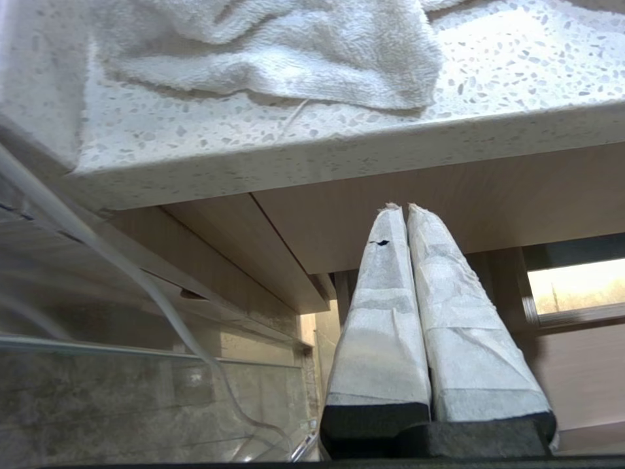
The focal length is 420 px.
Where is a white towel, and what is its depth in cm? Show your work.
Position in the image: (348, 51)
Edges: (101, 54), (440, 54)
Span in pixels = 440 - 101 = 339 px
Real span: about 12.5 cm
Depth = focal length * real span / span in pixels = 420 * 12.5 / 339 = 15.5 cm
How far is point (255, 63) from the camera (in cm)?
15.3
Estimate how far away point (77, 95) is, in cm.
15.5
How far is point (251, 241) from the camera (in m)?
0.330
